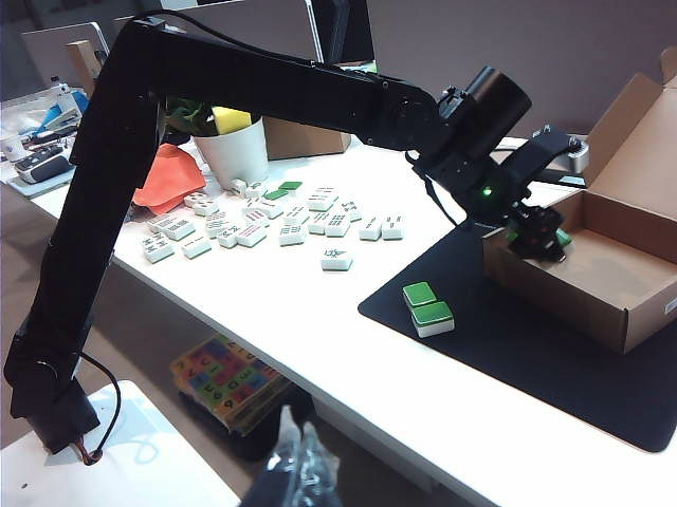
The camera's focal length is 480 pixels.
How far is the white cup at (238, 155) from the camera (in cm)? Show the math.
Actual size ≈ 13.3 cm
Opposite edges: (207, 164), (265, 148)
Size in pixels = √((265 - 207)² + (164 - 148)²) = 60 px
Depth = focal length × actual size / size in pixels = 480 × 13.3 / 60 = 106.4 cm
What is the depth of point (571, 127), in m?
0.91
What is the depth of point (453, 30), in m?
0.97
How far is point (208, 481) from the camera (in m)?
0.49
